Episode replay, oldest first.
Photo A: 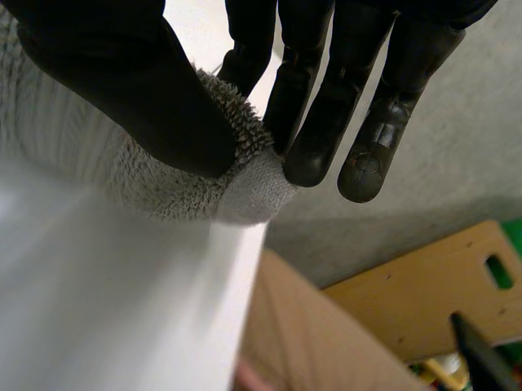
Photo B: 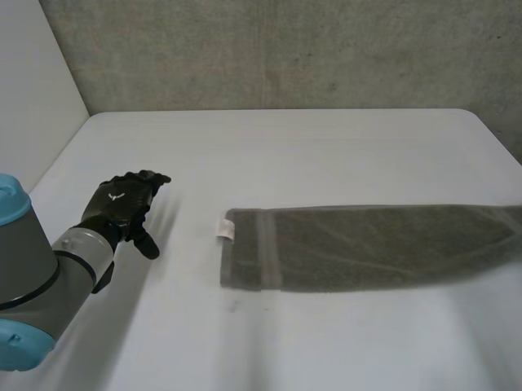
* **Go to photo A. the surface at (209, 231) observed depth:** 9.7 inches
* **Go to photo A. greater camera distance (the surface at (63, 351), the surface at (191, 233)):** the surface at (191, 233)
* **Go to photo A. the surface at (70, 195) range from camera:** 6.9 inches
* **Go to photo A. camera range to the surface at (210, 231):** 9.7 inches
